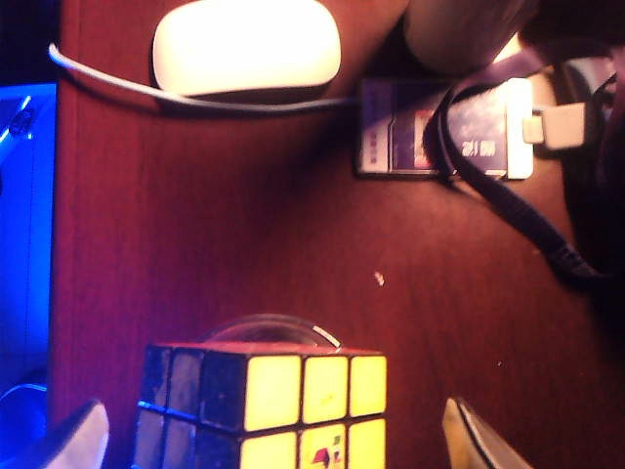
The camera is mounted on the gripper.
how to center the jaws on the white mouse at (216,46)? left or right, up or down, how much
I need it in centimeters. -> left 5.7 centimetres and up 3.7 centimetres
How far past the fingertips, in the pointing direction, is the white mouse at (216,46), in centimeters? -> 22.3 centimetres
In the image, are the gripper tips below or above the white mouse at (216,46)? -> below
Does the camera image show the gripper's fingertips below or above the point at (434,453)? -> above
